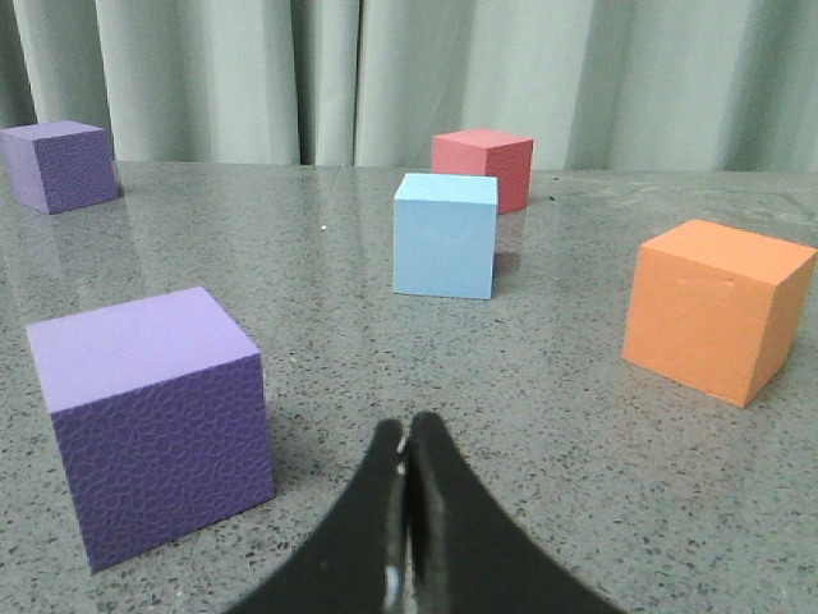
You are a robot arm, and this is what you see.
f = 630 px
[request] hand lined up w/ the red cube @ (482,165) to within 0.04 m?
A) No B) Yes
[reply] A) No
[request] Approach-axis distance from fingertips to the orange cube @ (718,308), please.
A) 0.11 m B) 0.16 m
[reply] B) 0.16 m
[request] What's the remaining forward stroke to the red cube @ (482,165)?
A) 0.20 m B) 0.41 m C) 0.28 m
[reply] B) 0.41 m
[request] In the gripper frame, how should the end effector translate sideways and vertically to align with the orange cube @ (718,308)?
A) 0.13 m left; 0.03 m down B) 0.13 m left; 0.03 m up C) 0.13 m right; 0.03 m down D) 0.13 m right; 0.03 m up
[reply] C) 0.13 m right; 0.03 m down
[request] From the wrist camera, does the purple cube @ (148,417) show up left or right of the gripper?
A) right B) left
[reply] B) left
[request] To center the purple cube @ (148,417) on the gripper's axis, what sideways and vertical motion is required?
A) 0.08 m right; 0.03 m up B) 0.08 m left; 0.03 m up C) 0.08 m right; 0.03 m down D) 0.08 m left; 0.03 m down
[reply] D) 0.08 m left; 0.03 m down
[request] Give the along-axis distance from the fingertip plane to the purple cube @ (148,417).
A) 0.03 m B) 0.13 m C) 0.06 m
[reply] C) 0.06 m
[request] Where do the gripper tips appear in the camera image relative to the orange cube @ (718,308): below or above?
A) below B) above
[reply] A) below
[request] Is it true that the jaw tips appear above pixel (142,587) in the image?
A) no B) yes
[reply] B) yes
